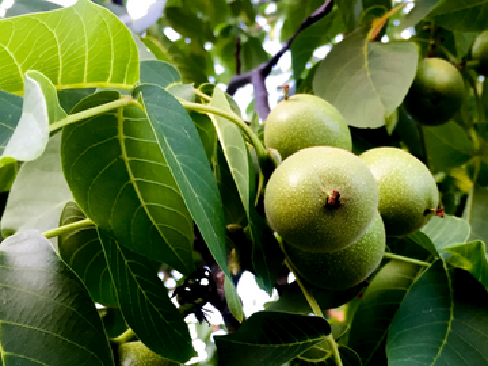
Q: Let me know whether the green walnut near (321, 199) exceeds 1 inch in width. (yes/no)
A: yes
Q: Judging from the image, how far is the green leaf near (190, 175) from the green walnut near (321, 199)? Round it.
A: roughly 2 inches
